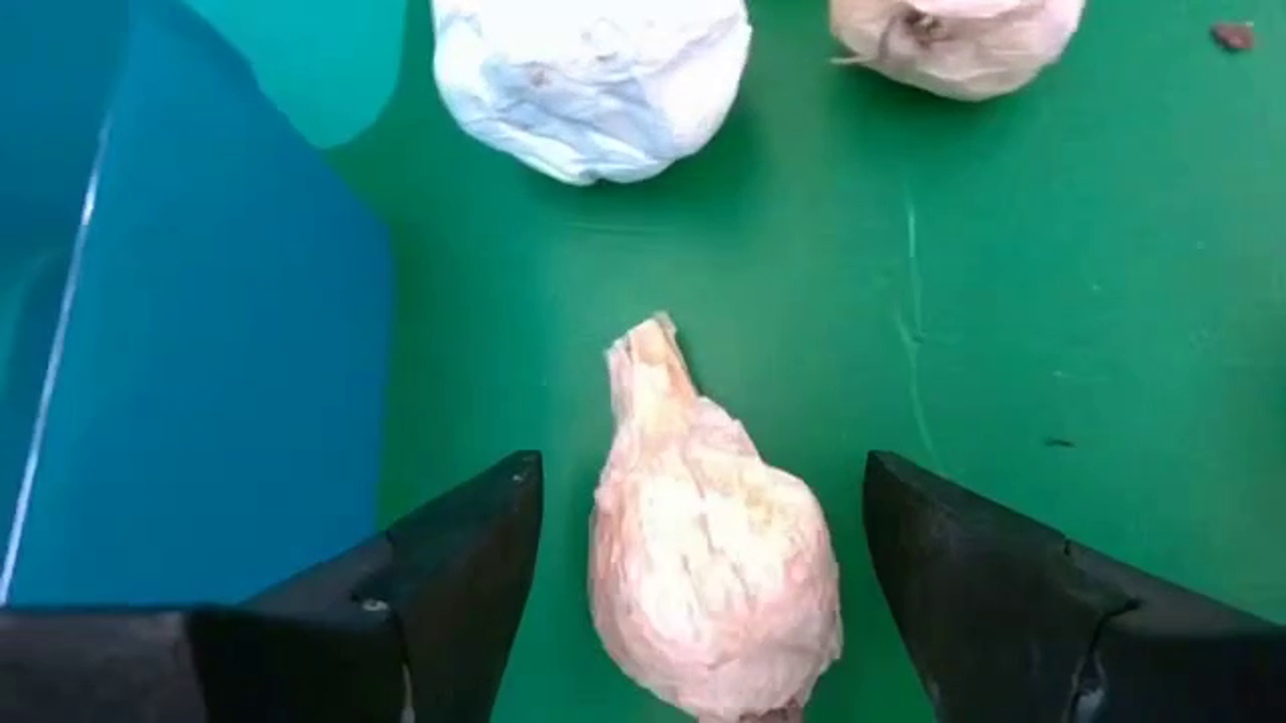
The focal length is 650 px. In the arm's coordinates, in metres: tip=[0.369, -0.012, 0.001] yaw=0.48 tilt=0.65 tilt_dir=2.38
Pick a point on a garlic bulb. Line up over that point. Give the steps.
Garlic bulb: at (967, 49)
Spot straight below the gripper: (709, 481)
Offset right in the picture ≈ 0.046 m
Offset up in the picture ≈ 0.066 m
Picture right, in the arm's axes = (cos(yaw), sin(yaw)) = (cos(0.48), sin(0.48)) = (0.887, 0.462)
Picture up, in the arm's axes = (-sin(yaw), cos(yaw)) = (-0.462, 0.887)
Move = offset right * picture right + offset up * picture up = 0.046 * (0.887, 0.462) + 0.066 * (-0.462, 0.887) = (0.010, 0.080) m
Target = tip + move = (0.369, -0.012) + (0.010, 0.080) = (0.379, 0.068) m
Length of the move = sqrt(0.010^2 + 0.080^2) = 0.081 m
Lined up before the move (within 0.02 m)? 0.081 >= 0.02, so no
